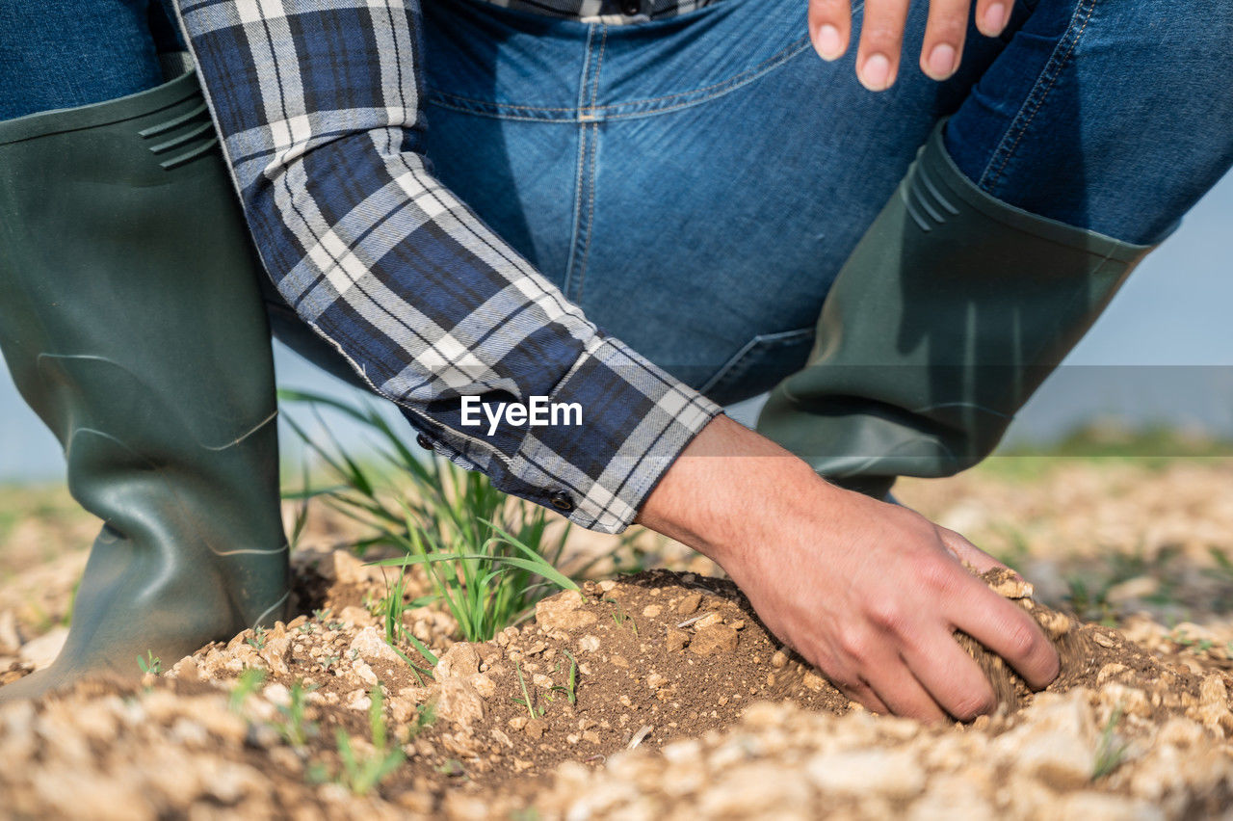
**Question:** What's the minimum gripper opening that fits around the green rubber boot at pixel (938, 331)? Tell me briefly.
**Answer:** It measures about 5.1 in.

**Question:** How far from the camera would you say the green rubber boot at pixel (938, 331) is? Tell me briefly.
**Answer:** It's 27.8 in away.

